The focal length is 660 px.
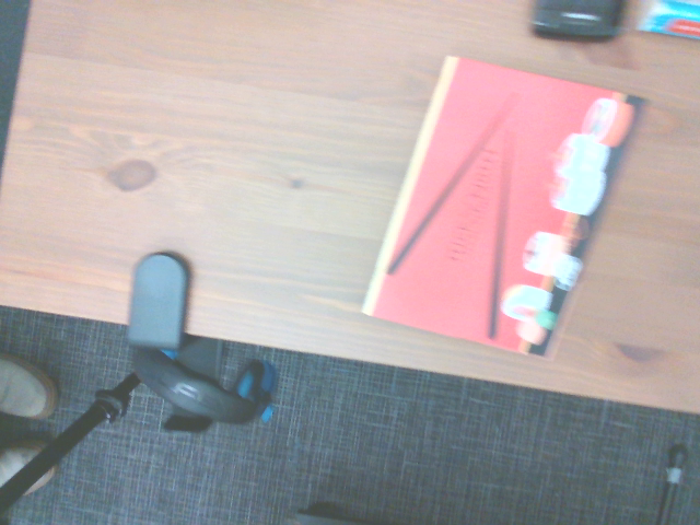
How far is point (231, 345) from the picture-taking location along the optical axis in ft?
4.056

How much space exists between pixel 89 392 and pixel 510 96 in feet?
3.537

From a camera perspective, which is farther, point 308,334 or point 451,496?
point 451,496

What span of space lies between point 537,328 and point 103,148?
325 millimetres

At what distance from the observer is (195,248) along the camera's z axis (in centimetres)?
46.9

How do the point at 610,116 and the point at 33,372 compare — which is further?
the point at 33,372

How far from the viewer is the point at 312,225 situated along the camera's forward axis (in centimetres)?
46.1

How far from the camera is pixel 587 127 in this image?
436 millimetres

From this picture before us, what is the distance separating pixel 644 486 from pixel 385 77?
1.036 meters

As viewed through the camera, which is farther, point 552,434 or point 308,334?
point 552,434

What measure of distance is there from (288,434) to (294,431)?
0.014 metres

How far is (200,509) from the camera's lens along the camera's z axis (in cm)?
125.0

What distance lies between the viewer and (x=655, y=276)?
447 mm

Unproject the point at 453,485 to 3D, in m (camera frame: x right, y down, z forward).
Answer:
(0.188, 0.404, 1.218)

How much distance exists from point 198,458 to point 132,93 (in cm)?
93.0

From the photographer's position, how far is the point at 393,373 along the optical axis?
1.216 metres

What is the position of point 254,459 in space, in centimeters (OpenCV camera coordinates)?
(-17.9, 36.5, 123.9)

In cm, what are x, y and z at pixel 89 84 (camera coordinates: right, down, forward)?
(-18.2, -12.5, 46.5)

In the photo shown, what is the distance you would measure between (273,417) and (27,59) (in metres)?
0.883

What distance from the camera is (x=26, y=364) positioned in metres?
1.242

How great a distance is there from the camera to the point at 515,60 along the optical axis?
1.448ft
